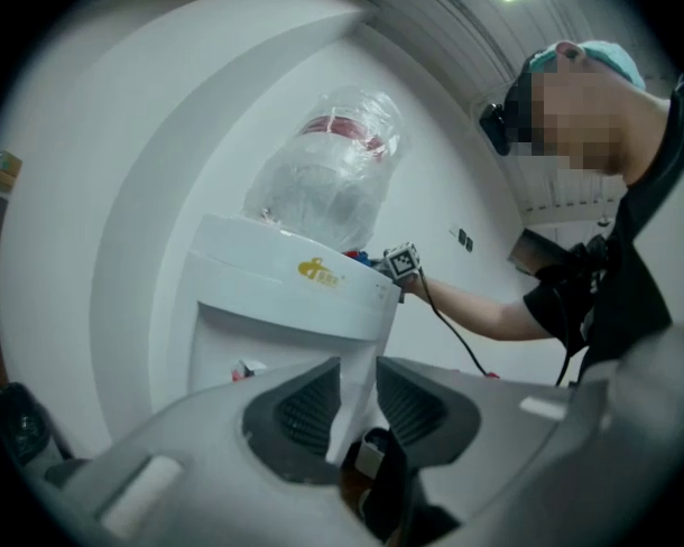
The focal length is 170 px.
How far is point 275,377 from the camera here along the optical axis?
0.08m

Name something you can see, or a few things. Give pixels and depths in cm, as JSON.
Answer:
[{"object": "dispenser", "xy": [298, 283], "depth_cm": 19.7}]

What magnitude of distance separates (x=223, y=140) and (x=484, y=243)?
5.428ft

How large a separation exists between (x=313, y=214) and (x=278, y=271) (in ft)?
0.42

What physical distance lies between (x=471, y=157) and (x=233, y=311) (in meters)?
1.79

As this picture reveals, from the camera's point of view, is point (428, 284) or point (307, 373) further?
point (428, 284)

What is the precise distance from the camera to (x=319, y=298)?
0.21 metres

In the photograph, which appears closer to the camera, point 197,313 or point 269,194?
point 197,313

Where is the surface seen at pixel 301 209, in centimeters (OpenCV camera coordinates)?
(-6.8, -10.6, 26.7)

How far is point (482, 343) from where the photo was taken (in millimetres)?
1046

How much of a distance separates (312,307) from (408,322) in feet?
2.02

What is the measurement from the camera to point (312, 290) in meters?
0.20

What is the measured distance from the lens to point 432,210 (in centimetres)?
79.2

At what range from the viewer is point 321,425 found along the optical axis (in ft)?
0.27

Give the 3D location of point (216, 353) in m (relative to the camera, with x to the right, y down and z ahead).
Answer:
(-0.158, 0.100, 0.175)

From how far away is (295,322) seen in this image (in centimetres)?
19.5

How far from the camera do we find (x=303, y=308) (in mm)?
199

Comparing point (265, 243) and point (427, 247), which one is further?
point (427, 247)
